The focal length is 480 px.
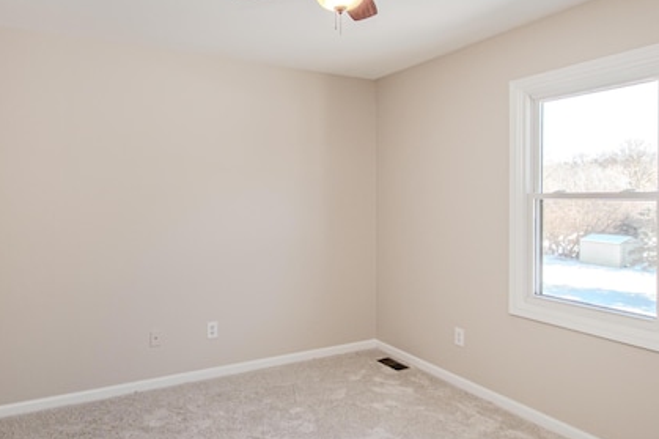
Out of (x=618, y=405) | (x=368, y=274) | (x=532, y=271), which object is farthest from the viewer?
(x=368, y=274)

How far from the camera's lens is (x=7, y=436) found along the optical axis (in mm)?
2674

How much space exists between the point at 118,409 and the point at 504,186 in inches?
114

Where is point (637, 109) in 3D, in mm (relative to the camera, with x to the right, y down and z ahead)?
(1612, -584, 2646)

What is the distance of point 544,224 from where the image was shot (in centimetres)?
318

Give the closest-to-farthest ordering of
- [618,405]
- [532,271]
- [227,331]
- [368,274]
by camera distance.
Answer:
1. [618,405]
2. [532,271]
3. [227,331]
4. [368,274]

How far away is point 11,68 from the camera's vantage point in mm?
2871

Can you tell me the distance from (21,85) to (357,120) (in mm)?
2626

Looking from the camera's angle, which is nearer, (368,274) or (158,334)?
(158,334)

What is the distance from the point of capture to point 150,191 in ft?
11.1

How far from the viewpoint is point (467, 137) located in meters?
3.51

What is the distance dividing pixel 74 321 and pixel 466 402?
8.81ft

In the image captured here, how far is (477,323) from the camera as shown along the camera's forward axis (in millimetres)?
3494

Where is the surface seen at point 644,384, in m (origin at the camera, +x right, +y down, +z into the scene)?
(1.57, 0.83, 2.58)

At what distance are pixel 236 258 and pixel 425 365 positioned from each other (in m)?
1.71

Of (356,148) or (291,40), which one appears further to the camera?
(356,148)

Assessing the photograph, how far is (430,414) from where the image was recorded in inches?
124

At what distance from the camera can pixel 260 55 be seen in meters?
3.60

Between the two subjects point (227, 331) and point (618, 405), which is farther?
point (227, 331)

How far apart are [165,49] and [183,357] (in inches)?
89.5

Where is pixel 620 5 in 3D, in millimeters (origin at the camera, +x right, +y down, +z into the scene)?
(1505, -1117, 2589)

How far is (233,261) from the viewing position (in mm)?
3747

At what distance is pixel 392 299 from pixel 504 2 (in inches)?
99.0
